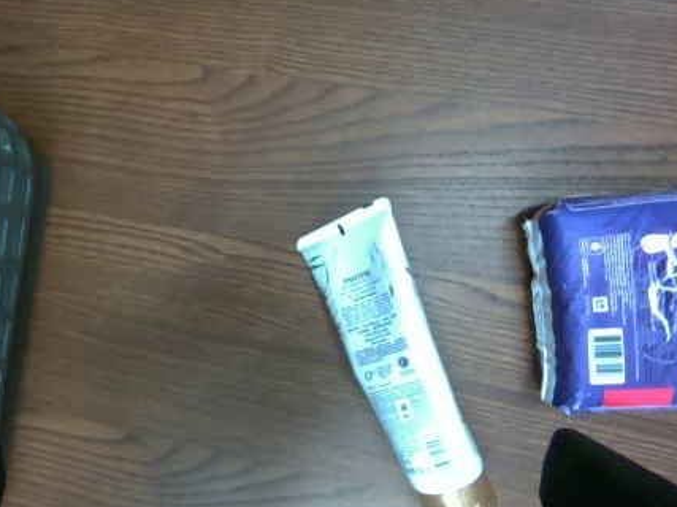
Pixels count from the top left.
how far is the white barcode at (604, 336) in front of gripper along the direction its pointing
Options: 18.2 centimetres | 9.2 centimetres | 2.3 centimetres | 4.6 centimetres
18.2 centimetres
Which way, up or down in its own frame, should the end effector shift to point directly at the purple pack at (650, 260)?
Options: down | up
down
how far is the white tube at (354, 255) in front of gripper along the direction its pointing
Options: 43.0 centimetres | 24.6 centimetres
24.6 centimetres
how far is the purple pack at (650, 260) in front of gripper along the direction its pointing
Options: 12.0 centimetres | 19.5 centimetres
19.5 centimetres
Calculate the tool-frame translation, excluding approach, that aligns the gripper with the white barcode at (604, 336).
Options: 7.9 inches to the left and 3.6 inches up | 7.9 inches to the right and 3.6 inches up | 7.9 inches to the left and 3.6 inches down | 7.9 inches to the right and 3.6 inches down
7.9 inches to the right and 3.6 inches down
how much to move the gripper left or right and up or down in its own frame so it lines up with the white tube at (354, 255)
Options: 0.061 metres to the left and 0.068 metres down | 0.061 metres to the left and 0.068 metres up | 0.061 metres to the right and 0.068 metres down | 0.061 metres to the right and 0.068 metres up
0.061 metres to the right and 0.068 metres down
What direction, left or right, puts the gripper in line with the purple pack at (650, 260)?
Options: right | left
right
